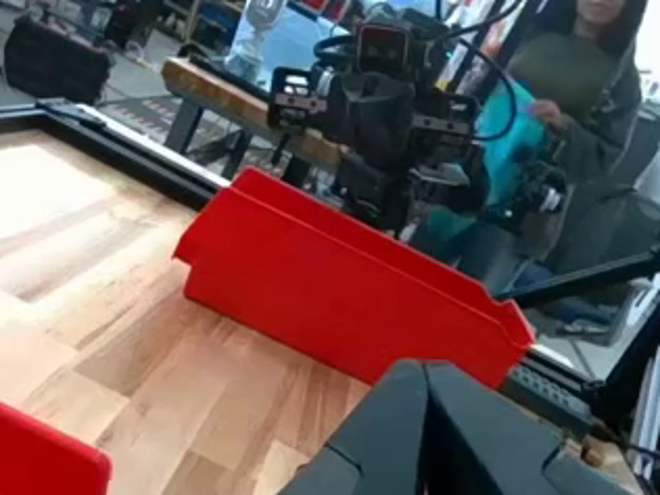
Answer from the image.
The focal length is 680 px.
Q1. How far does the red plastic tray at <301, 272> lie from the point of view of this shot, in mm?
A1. Approx. 543 mm

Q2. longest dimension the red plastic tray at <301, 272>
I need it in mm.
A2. Approx. 281 mm

